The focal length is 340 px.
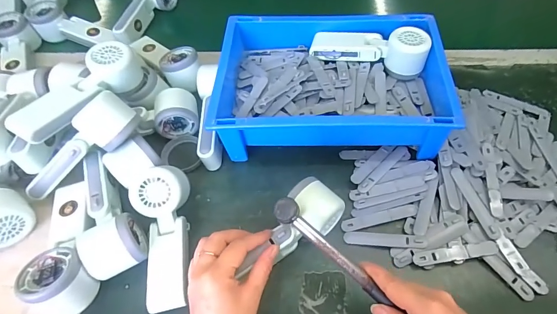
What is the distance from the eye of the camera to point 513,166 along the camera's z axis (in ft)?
1.316

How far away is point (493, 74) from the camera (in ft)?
1.704

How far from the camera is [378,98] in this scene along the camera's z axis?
17.50 inches

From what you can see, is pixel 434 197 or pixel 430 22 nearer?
pixel 434 197

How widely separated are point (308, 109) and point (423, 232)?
0.210m

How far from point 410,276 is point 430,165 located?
0.146 m

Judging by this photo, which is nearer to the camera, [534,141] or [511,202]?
[511,202]

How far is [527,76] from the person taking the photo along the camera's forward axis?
1.673 feet

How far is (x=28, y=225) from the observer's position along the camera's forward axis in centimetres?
44.0

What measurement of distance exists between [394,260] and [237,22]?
396 mm

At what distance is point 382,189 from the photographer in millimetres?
424

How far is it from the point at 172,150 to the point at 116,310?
0.696 ft

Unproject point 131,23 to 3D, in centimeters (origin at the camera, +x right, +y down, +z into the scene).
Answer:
(-25.8, -23.8, 62.9)

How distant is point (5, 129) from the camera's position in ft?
1.376

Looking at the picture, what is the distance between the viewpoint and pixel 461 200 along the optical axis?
39.6 cm

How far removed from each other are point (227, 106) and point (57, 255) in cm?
25.7

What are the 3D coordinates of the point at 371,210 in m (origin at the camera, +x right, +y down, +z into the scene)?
(0.117, 0.067, 0.416)

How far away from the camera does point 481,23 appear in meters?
1.222

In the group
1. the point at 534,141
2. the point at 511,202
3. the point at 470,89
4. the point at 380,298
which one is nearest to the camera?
the point at 380,298

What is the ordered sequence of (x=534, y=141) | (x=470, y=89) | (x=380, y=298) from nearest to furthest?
(x=380, y=298), (x=534, y=141), (x=470, y=89)

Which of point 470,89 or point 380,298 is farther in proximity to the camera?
point 470,89

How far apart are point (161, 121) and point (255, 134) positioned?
13.4cm

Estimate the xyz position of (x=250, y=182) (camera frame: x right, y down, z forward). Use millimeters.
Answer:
(-37, 34, 466)
